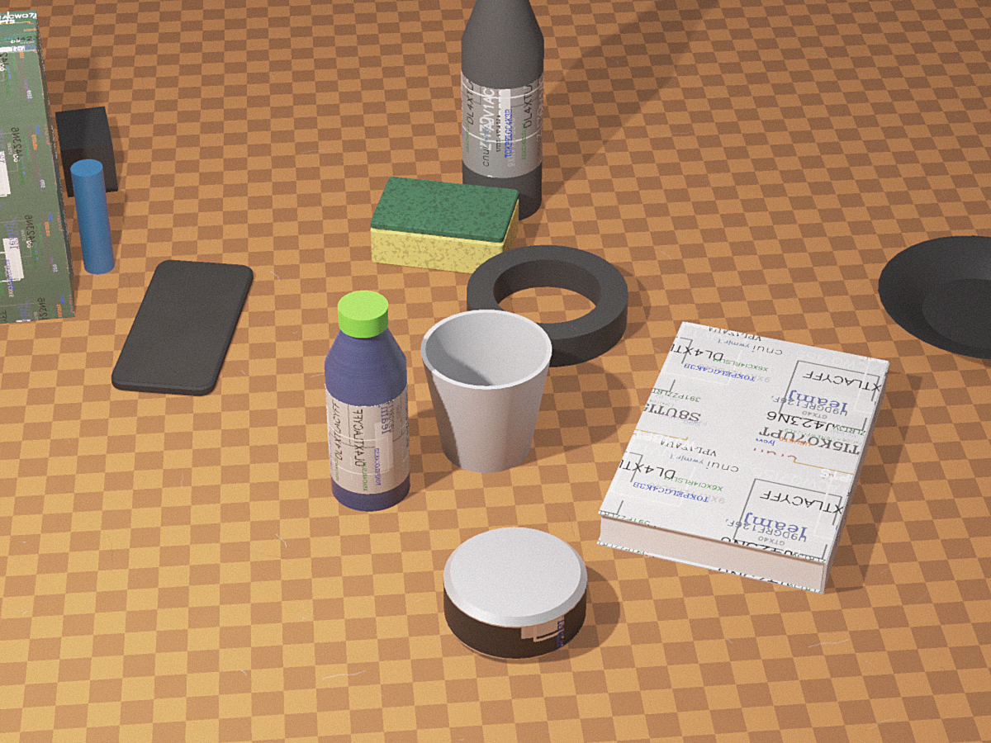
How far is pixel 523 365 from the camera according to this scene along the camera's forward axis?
4.732 feet

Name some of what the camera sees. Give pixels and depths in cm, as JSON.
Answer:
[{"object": "sponge", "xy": [443, 224], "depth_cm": 159.1}, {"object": "bottle", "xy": [367, 407], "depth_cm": 134.9}]

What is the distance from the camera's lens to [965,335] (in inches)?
60.69

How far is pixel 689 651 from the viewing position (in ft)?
4.276

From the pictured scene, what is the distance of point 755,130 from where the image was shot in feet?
5.783

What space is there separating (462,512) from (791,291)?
1.094ft

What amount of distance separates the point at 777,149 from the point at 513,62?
0.886 feet

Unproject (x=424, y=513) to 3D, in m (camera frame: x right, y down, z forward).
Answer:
(-0.045, 0.089, 1.400)

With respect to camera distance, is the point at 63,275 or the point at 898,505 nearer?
the point at 898,505

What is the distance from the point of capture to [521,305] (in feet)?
5.168

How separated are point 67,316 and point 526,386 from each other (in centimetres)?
37.0

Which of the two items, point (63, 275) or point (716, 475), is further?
point (63, 275)

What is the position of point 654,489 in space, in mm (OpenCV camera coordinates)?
(99, 74, 1378)

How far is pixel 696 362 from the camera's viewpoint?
1.481m

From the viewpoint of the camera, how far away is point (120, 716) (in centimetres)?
126.2

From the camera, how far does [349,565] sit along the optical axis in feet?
4.467

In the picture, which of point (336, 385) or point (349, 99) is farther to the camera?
point (349, 99)

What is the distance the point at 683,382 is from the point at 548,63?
470mm
